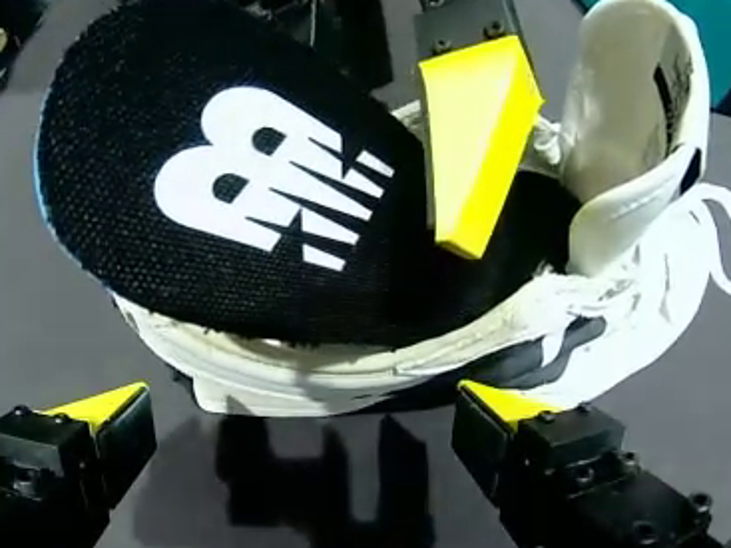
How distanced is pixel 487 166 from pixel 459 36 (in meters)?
0.03

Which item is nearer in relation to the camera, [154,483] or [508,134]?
[508,134]

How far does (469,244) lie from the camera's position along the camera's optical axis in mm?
80

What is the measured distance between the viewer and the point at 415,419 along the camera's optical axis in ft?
0.63

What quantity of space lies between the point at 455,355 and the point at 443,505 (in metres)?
0.11

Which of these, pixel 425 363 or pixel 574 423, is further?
pixel 425 363

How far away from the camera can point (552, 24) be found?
1.091 feet

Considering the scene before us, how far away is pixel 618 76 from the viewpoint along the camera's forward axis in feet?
0.31

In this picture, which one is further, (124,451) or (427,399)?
(427,399)

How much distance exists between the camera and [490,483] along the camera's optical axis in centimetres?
9.3

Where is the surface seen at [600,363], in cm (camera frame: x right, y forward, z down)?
(10.4, 16.3, 4.0)

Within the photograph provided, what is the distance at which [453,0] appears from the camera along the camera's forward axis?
0.282 ft

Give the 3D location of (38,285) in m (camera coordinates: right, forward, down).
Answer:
(-0.191, 0.195, 0.011)

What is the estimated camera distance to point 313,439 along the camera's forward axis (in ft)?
0.60

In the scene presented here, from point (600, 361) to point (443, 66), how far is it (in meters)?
0.14

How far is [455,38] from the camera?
84 millimetres

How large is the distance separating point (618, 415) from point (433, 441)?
0.11 metres
